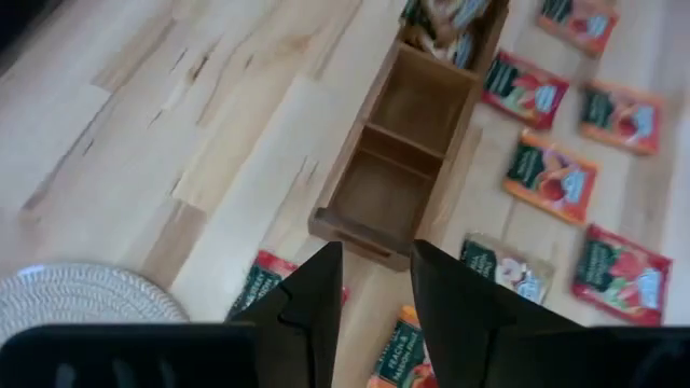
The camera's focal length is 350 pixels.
1. If someone at the camera is told to take the leftmost of the two, which do they pick, the red strawberry sachet at pixel (621, 274) or the round white woven disc?
the round white woven disc
2. Pushed sideways the short way to the frame's border, which border does the round white woven disc hit, left or right?
left
